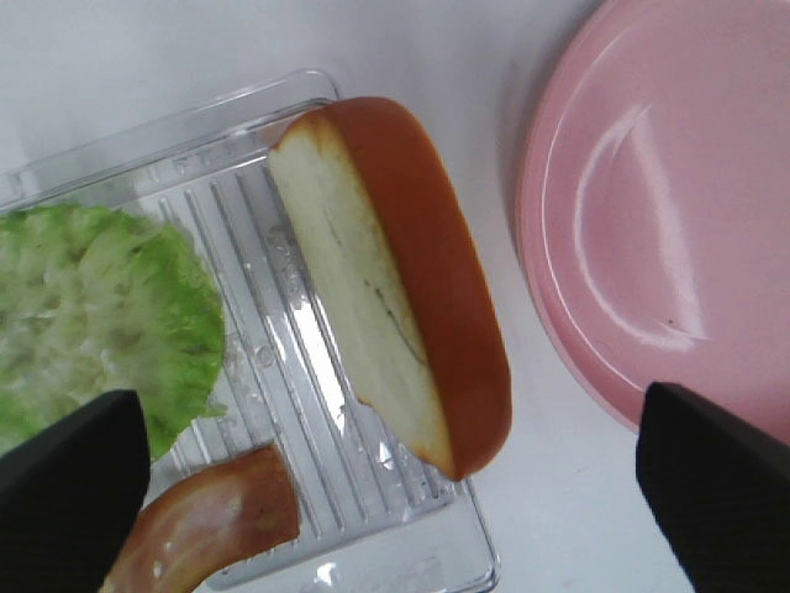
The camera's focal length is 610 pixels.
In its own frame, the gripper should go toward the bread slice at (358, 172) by 0 inches to the left and 2 inches up.
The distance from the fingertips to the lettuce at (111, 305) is 6 inches.
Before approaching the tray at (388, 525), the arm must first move 0 inches to the left and 5 inches down.
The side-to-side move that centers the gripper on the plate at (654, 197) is 4 inches to the right.
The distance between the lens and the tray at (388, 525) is 11 inches.
